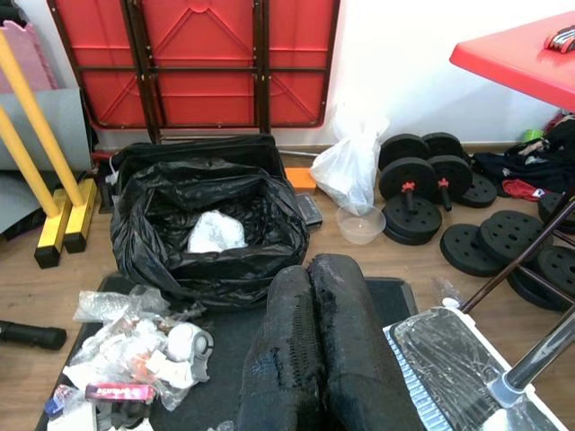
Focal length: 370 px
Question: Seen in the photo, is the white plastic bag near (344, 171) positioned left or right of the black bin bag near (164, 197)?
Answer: right

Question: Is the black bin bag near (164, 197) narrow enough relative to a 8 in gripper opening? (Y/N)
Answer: N.

